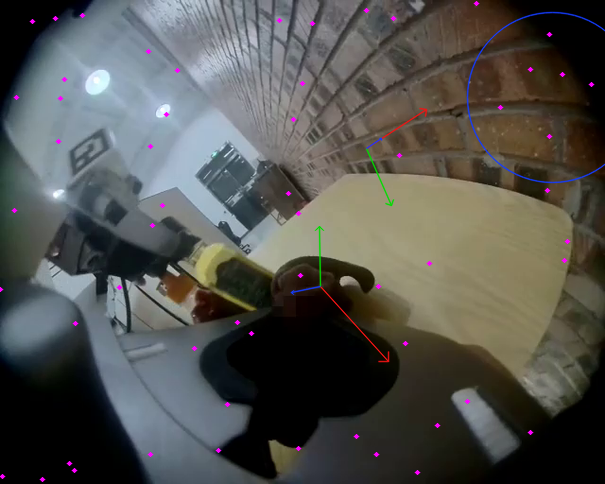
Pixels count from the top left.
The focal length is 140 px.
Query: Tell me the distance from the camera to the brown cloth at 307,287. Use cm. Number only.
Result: 9.3
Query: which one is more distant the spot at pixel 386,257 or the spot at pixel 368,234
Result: spot at pixel 368,234
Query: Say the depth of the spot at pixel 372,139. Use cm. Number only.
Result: 28.1
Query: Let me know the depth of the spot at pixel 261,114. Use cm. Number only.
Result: 80.6
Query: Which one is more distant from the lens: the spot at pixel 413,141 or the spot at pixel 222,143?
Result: spot at pixel 222,143
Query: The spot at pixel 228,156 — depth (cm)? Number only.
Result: 429.2
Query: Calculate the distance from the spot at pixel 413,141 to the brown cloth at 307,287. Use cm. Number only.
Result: 30.1
